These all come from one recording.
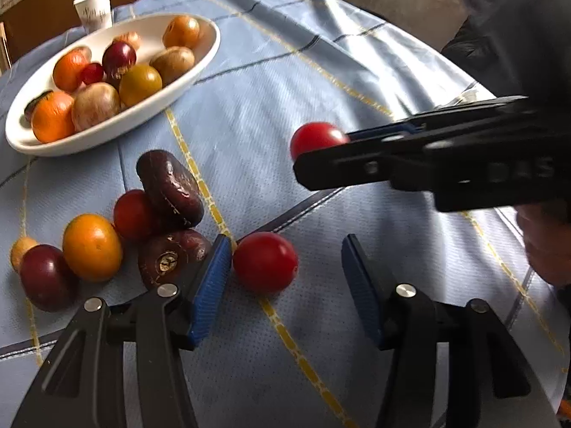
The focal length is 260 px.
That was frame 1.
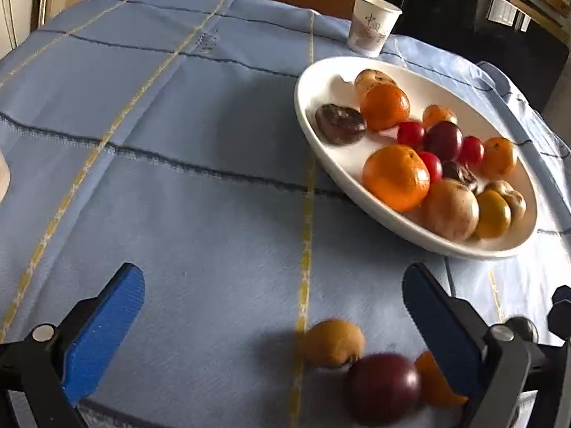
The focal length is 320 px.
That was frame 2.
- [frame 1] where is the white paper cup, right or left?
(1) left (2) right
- 1
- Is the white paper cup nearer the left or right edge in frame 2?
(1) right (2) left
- 1
